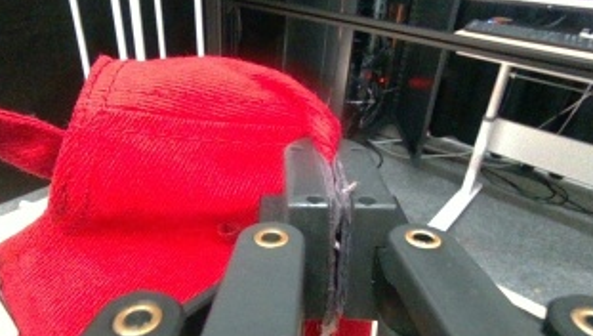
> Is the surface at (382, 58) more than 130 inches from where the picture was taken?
nope
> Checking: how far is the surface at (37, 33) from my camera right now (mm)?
Estimated at 1160 millimeters.
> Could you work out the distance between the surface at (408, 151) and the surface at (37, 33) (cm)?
Around 162.8 centimeters, point to point.
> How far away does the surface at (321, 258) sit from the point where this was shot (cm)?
It's about 8.2 centimeters away.
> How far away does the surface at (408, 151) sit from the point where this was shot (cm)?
Looks like 207.5 centimeters.
